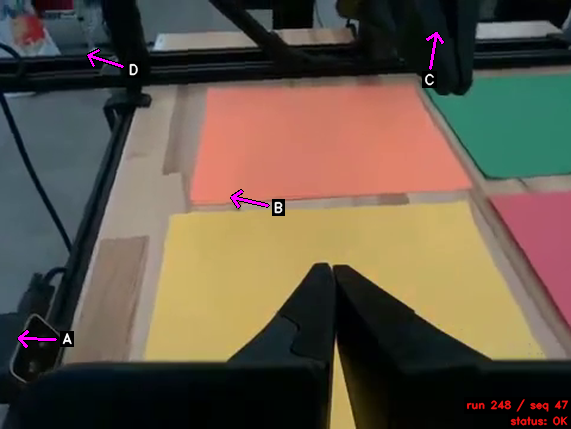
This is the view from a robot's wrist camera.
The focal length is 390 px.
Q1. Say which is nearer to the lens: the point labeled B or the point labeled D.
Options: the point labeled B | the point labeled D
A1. the point labeled B

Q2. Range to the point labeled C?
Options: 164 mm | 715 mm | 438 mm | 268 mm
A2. 164 mm

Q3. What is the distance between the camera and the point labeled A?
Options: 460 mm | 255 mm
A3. 255 mm

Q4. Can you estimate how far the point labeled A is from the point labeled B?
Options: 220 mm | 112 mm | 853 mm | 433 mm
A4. 220 mm

